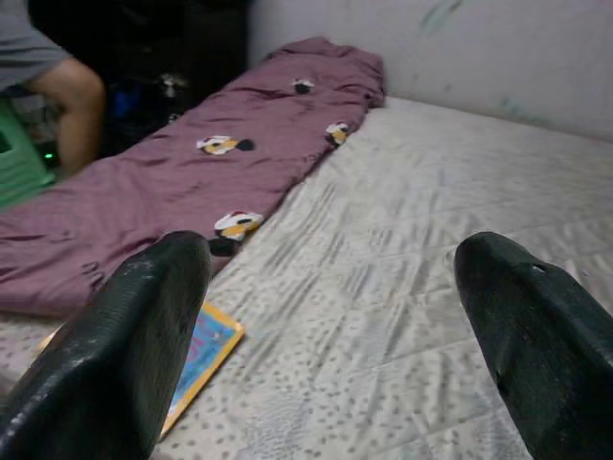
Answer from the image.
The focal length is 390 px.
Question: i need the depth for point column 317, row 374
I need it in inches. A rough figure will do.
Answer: Estimated at 19in.

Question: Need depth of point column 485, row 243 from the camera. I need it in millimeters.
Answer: It's 92mm away.

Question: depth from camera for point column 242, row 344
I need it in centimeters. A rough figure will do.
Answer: Close to 52cm.

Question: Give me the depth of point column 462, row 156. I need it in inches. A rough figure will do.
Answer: Estimated at 40in.

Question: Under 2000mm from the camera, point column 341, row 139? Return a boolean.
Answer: True

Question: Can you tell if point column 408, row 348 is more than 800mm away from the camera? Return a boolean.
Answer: False

